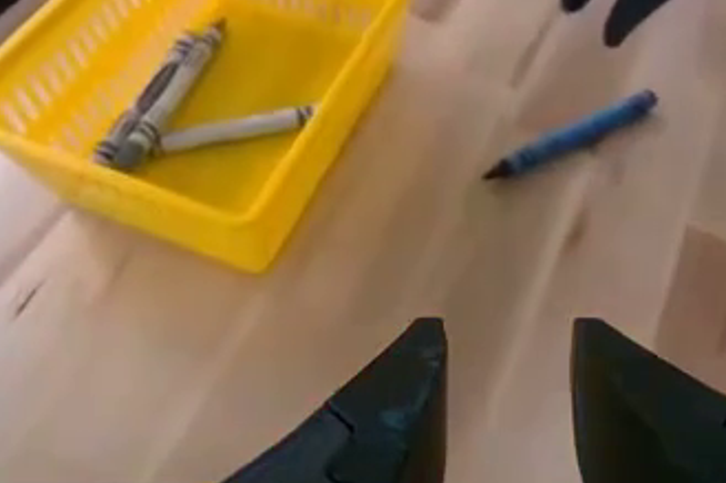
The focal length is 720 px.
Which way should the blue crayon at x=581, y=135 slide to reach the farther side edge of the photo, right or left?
left

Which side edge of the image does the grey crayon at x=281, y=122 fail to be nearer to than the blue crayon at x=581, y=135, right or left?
right

